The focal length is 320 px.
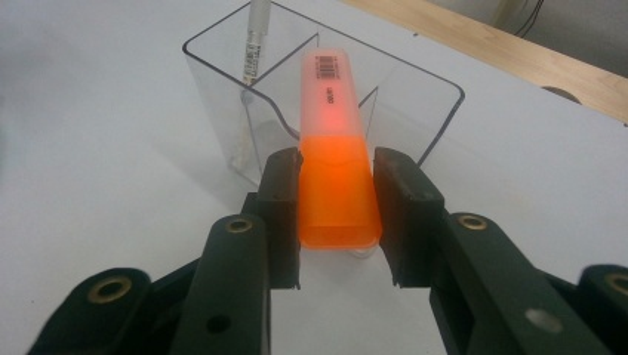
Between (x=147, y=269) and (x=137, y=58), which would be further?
(x=137, y=58)

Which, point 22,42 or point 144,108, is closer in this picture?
point 144,108

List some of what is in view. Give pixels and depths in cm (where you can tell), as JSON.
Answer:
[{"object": "pen", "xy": [254, 39], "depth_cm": 18.6}, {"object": "orange highlighter", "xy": [333, 157]}]

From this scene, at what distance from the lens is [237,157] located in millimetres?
218

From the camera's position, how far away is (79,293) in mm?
57

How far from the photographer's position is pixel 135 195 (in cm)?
22.9

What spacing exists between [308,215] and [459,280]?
0.135ft

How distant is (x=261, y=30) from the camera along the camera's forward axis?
0.604ft

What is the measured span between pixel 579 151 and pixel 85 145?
1.301 feet

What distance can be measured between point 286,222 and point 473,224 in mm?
43

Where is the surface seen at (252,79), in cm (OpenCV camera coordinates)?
(-3.7, -6.1, 19.8)

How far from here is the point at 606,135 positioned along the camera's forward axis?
0.270 metres

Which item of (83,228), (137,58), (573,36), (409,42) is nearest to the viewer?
(83,228)

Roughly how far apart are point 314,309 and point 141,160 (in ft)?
0.556

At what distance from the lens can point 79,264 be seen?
20.2 centimetres

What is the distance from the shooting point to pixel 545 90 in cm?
29.8

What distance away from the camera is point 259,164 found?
0.662ft

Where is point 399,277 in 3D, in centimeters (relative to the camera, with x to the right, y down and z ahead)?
(2.2, 2.6, 8.4)
